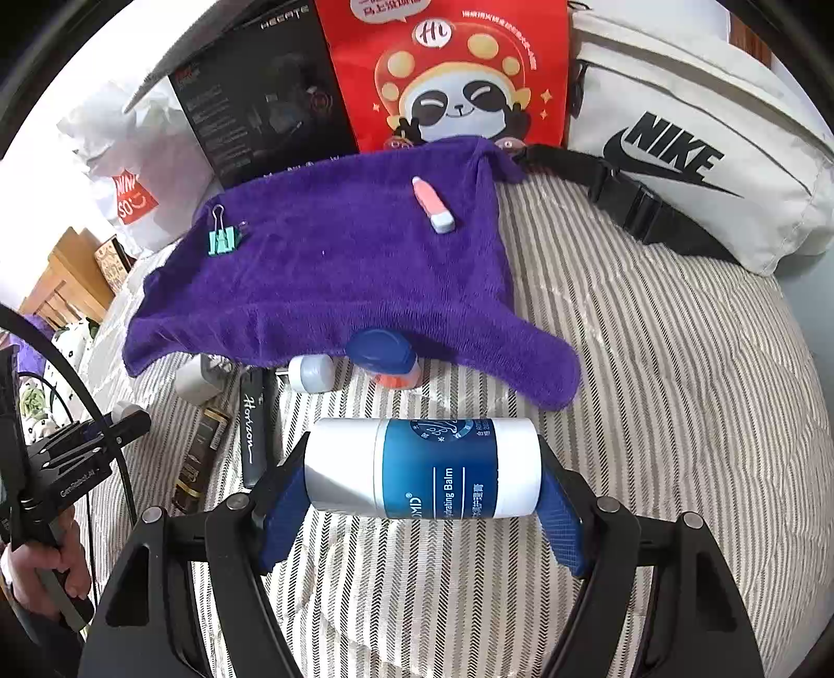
From this vantage point, how far off is the blue-capped jar near column 380, row 351? -> 156 millimeters
Give me a length estimate for the blue-capped jar near column 380, row 351. -> 42 millimeters
Report the depth value at the purple towel near column 340, row 253. -> 244 millimeters
Distance of the purple towel near column 340, row 253 relative to the blue-capped jar near column 380, row 351? -> 128 millimeters
Give me the depth of the blue-labelled bottle near column 453, row 469. -> 89 millimeters
